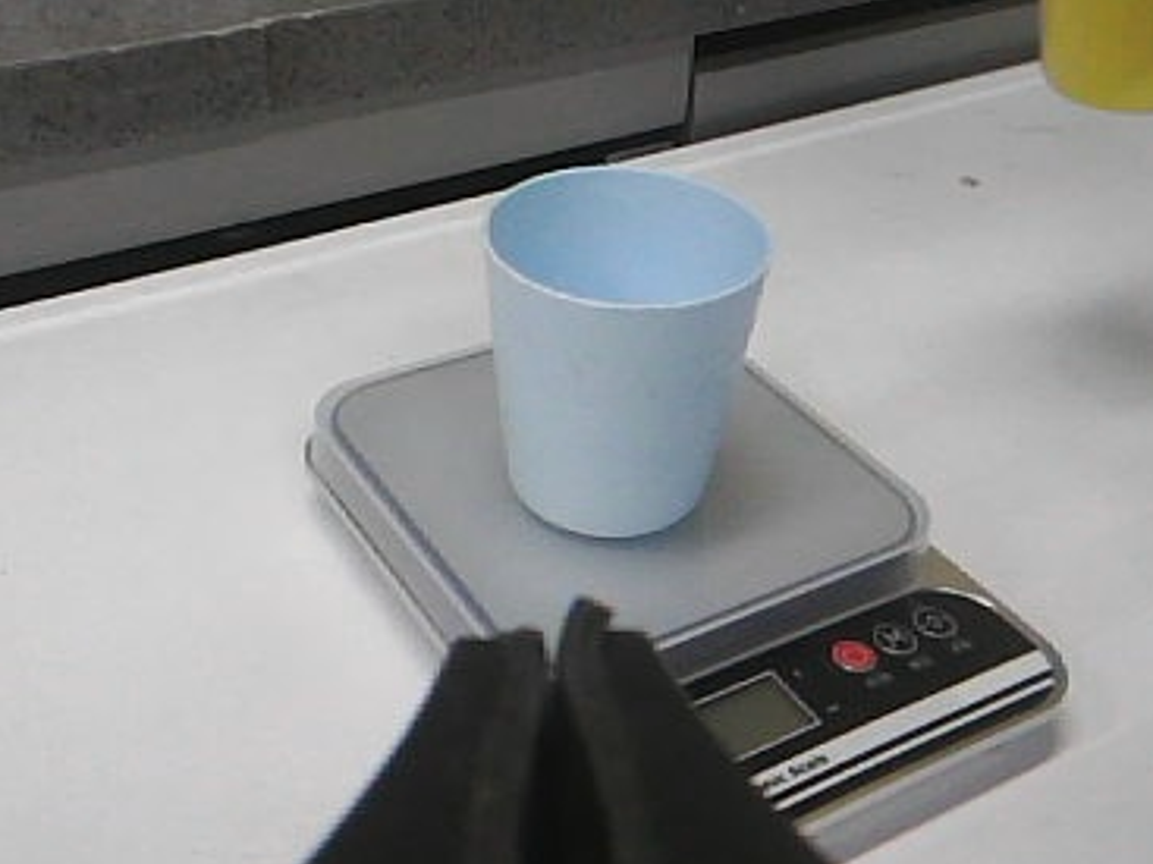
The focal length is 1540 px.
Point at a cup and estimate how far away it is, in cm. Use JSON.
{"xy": [623, 268], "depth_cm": 44.4}
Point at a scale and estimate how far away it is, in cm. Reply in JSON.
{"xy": [852, 670], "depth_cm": 41.1}
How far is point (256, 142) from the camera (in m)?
0.617
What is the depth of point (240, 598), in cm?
45.6
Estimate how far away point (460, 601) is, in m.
0.407
